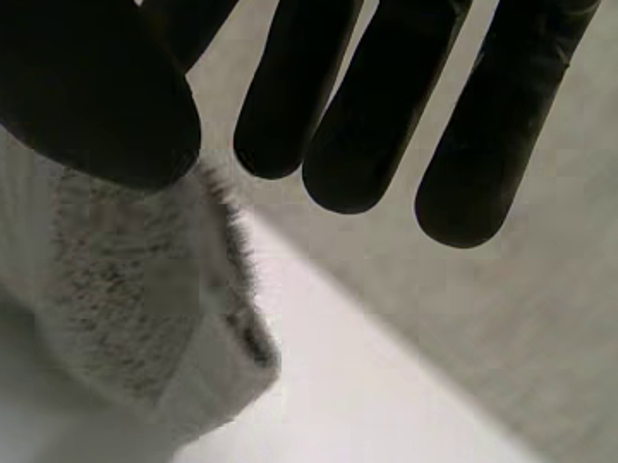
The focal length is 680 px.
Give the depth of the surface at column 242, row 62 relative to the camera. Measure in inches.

27.8 inches

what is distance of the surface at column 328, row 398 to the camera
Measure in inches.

20.3 inches

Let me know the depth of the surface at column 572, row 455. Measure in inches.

27.1 inches

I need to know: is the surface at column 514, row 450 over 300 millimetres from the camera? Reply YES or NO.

YES

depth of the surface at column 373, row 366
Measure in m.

0.616 metres

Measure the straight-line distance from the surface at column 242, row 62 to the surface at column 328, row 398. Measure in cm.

36.8 centimetres

